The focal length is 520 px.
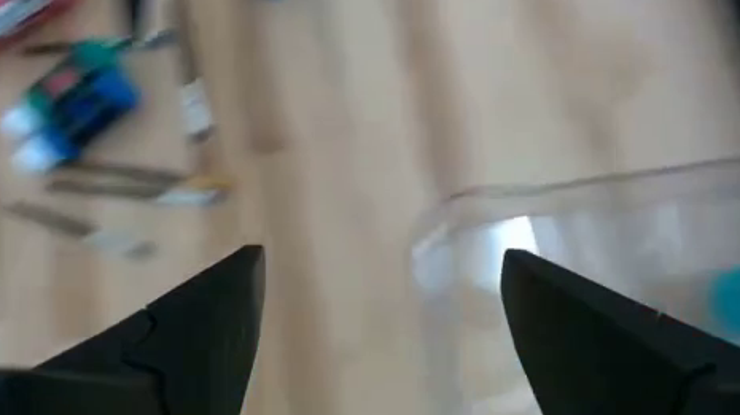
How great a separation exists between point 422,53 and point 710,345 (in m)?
0.350

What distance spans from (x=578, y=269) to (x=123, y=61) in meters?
0.389

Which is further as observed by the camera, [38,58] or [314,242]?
[38,58]

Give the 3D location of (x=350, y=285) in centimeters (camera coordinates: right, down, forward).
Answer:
(-1.4, 5.6, 37.5)

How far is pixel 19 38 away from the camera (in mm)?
426

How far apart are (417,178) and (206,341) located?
0.316 m

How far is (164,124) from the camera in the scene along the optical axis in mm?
405

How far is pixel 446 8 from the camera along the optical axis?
395 mm

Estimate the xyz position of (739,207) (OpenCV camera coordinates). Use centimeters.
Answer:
(24.3, 0.0, 35.7)

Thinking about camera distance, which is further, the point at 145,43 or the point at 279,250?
the point at 145,43

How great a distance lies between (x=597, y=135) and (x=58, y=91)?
1.332ft

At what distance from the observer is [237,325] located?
0.085 m

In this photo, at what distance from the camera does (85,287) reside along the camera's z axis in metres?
0.393

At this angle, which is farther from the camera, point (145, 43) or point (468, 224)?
point (145, 43)

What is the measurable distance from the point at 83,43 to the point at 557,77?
1.195 feet

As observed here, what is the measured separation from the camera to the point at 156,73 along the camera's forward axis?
412 mm

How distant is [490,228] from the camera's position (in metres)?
0.371

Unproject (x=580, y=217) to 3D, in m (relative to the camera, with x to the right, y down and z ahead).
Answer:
(0.144, 0.006, 0.366)

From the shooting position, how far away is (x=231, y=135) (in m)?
0.398

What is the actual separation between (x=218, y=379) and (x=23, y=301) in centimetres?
41.1

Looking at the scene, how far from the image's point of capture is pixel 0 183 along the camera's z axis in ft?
1.352
